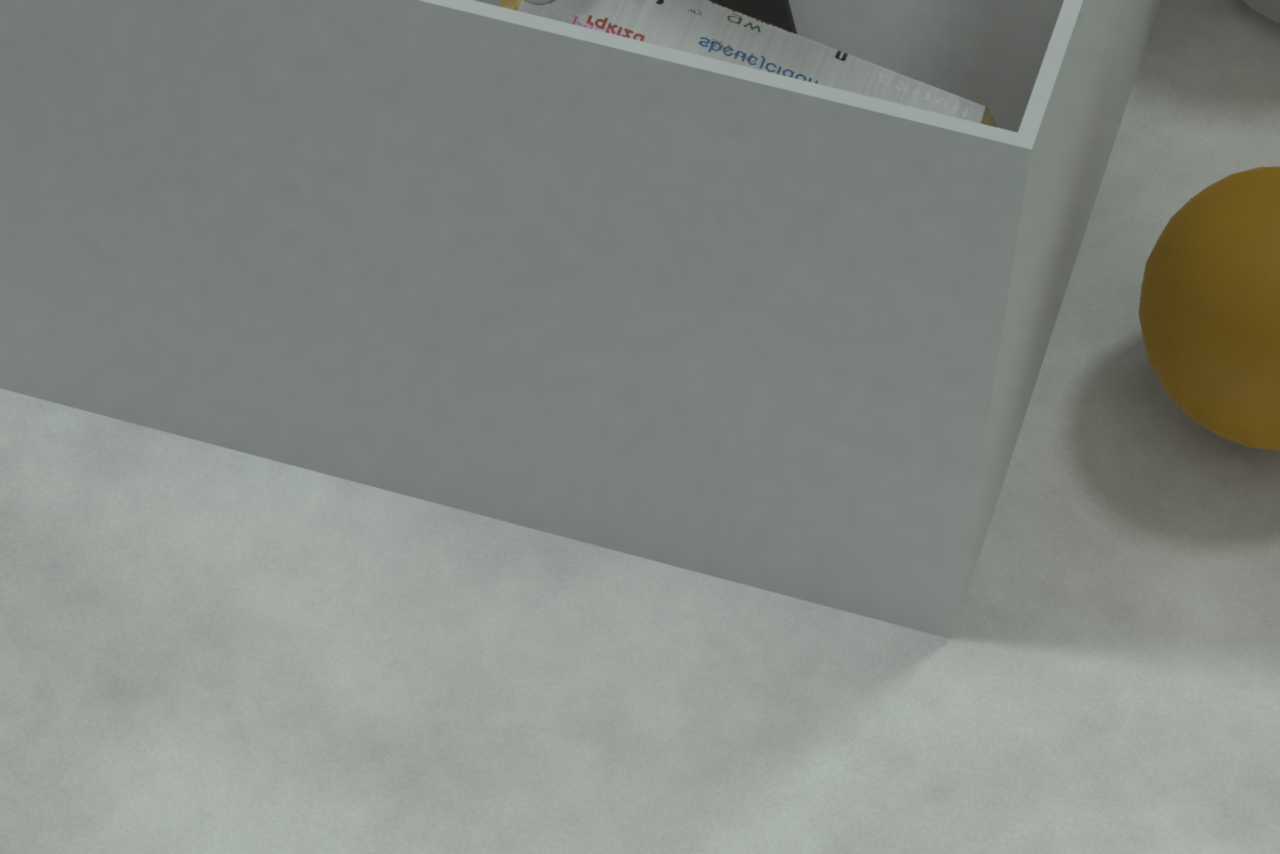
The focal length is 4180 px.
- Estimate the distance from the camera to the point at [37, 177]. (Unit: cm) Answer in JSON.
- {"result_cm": 100.1}
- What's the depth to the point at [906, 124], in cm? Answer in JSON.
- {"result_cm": 90.3}
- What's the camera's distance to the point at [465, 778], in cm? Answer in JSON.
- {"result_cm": 99.2}
